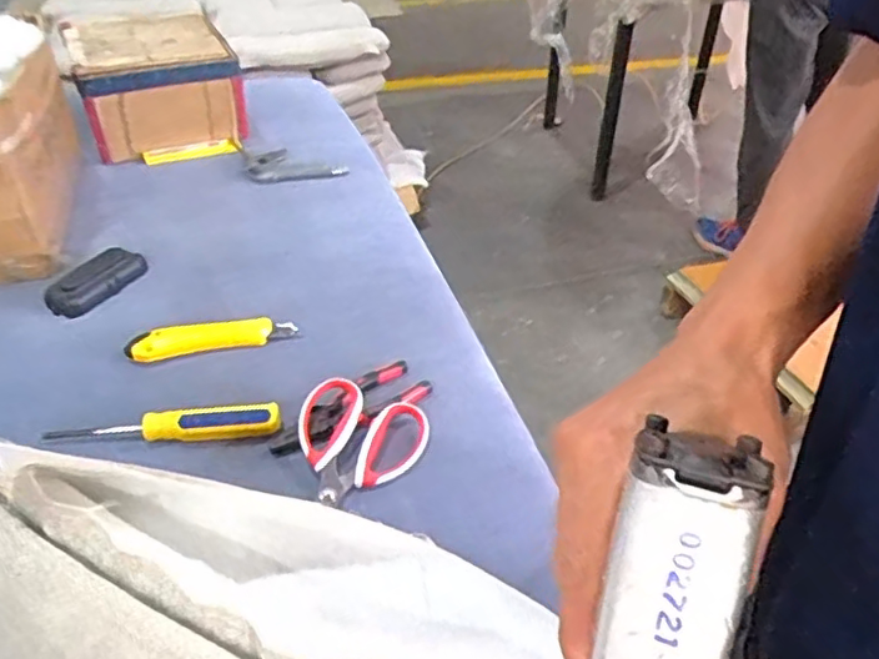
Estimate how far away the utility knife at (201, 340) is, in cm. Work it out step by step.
Opposite edges: (124, 350), (294, 324)
True size parallel to the image plane ≈ 17.1 cm
Size in the image = √((294 − 124)² + (350 − 324)²) = 172 px
Focal length ≈ 740 px
Distance from the camera = focal length × true size ÷ size in the image = 740 × 17.1 ÷ 172 = 73.6 cm
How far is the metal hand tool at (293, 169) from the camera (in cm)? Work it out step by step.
Opposite edges: (244, 173), (347, 167)
True size parallel to the image plane ≈ 14.5 cm
Size in the image = √((347 − 244)² + (173 − 167)²) = 103 px
Distance from the camera = focal length × true size ÷ size in the image = 740 × 14.5 ÷ 103 = 104.2 cm
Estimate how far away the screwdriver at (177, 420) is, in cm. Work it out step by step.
Opposite edges: (43, 435), (281, 419)
True size parallel to the image plane ≈ 20.5 cm
Size in the image = √((281 − 43)² + (435 − 419)²) = 239 px
Distance from the camera = focal length × true size ÷ size in the image = 740 × 20.5 ÷ 239 = 63.5 cm
